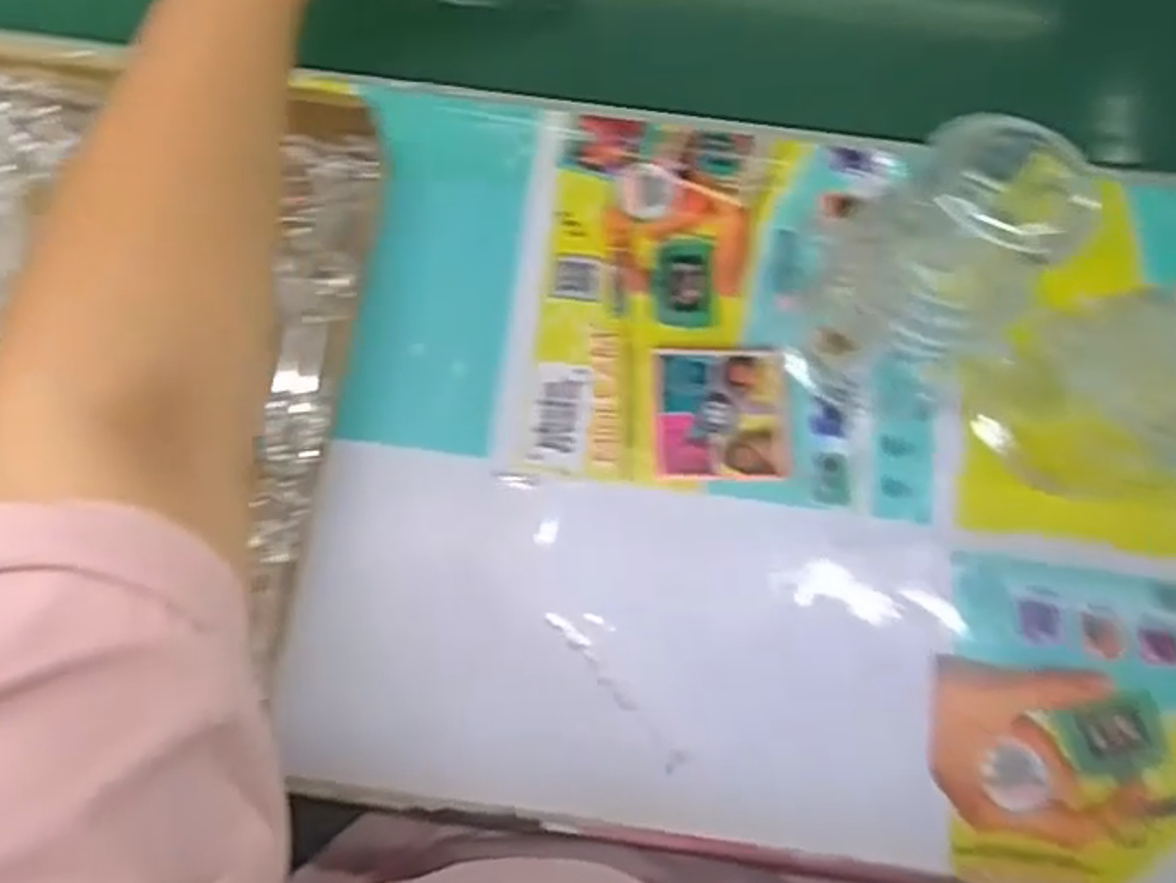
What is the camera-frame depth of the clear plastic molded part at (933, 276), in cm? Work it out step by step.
Edges: (811, 383), (1074, 146)
True span across the view ≈ 13.9 cm
Span in pixels = √((1074 − 811)² + (383 − 146)²) = 354 px
Focal length ≈ 1030 px
Depth = focal length × true span / span in pixels = 1030 × 13.9 / 354 = 40.4 cm
